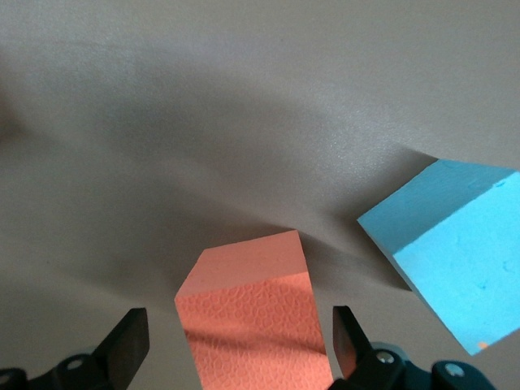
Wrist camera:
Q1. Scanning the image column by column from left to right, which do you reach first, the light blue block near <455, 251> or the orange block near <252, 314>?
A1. The orange block

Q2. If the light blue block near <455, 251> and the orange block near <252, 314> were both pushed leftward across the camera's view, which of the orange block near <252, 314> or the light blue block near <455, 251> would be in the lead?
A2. The orange block

